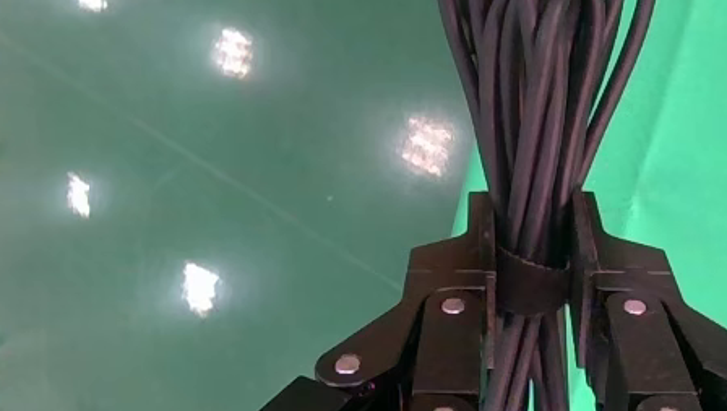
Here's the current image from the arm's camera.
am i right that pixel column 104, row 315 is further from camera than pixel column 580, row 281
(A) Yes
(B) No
(A)
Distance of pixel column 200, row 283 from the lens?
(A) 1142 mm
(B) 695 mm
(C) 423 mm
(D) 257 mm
(B)
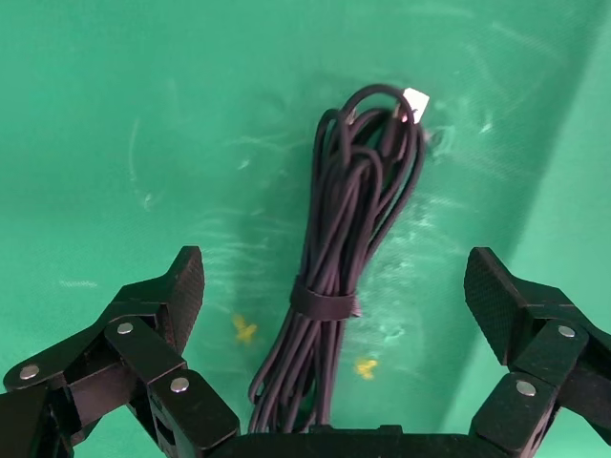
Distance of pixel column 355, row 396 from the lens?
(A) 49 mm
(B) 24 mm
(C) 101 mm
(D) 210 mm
(D)
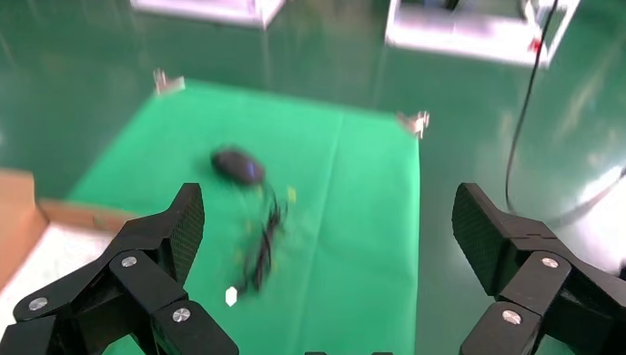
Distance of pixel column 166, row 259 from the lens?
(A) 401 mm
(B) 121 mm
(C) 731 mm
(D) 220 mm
(B)
